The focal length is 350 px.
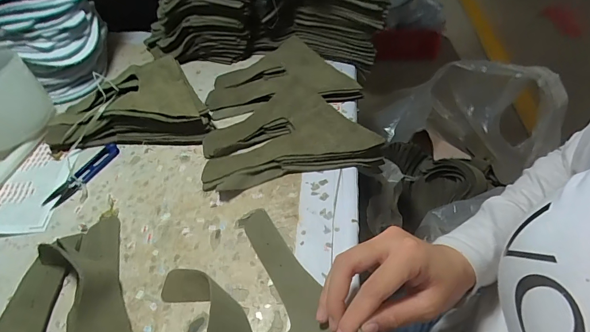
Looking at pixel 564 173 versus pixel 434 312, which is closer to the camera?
pixel 434 312

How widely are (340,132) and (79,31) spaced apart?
1.352 feet

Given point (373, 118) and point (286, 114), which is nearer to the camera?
point (286, 114)

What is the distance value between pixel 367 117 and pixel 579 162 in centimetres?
38.3

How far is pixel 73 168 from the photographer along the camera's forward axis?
436 mm

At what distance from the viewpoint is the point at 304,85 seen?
1.540ft

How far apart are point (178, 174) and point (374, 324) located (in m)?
0.283

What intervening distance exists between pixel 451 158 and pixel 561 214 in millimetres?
526

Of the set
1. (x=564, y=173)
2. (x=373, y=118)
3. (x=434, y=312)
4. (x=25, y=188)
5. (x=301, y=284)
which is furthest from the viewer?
(x=373, y=118)

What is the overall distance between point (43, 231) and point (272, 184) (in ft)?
0.833

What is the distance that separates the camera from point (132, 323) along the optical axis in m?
0.302

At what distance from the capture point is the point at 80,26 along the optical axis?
0.503m

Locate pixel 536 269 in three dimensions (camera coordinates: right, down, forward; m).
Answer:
(0.133, 0.057, 0.190)

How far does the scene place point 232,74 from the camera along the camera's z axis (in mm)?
551

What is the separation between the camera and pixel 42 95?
47.1cm

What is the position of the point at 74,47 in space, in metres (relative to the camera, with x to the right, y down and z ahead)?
(-0.320, -0.171, 0.501)

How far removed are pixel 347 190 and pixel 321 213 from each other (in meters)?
0.042

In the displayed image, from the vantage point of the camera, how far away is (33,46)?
0.479 meters

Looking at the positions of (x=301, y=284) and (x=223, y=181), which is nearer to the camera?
(x=301, y=284)

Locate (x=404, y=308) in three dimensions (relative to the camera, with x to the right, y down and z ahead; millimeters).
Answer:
(77, 99, 241)

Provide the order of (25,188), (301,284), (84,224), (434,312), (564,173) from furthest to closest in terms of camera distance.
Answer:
1. (25,188)
2. (84,224)
3. (564,173)
4. (301,284)
5. (434,312)

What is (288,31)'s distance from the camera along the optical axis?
55.4cm

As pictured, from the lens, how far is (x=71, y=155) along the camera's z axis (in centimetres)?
45.3
